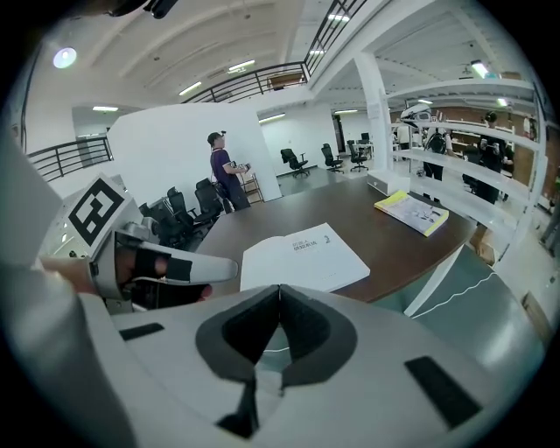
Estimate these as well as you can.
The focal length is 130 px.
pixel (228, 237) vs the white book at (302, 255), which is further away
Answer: Pixel (228, 237).
